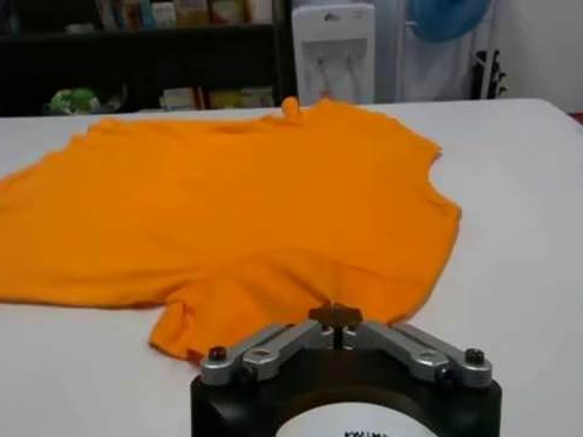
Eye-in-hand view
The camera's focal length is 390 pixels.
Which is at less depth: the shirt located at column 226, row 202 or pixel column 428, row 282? The nearer one is pixel column 428, row 282.
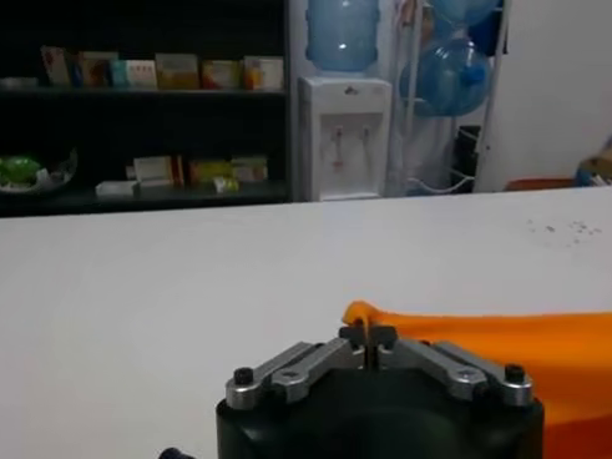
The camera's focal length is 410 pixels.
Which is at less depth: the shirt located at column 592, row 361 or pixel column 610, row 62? The nearer one is the shirt located at column 592, row 361.
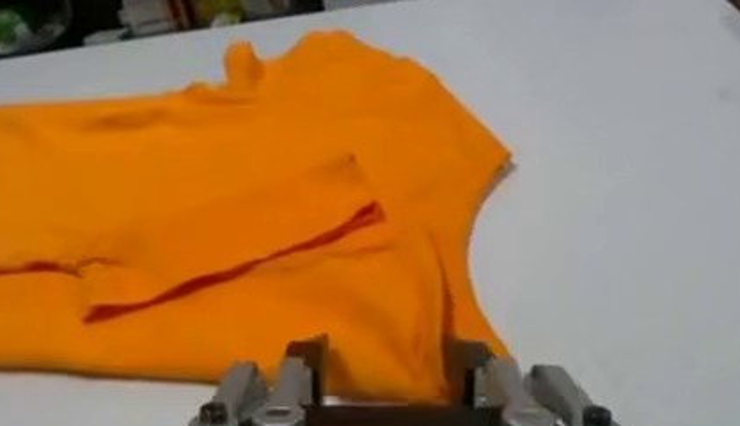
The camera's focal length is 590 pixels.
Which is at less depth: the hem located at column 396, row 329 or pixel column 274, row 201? The nearer one is the hem located at column 396, row 329.
